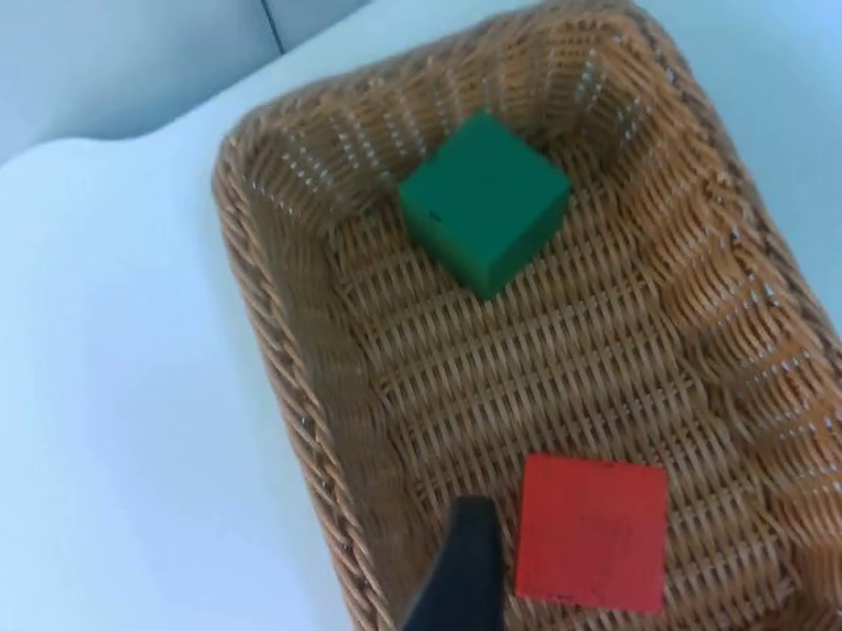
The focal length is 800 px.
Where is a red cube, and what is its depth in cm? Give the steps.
Location: (591, 533)
Edges: (518, 525), (665, 541)
Apparent size = √((665 − 518)² + (541 − 525)²) = 148 px
Physical size ≈ 5.0 cm
Distance = focal length × physical size ÷ apparent size = 800 × 5.0 ÷ 148 = 27.0 cm
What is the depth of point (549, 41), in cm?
33.8
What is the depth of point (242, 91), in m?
0.407
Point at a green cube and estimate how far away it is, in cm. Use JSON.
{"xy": [486, 200], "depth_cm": 31.7}
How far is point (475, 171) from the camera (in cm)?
32.0
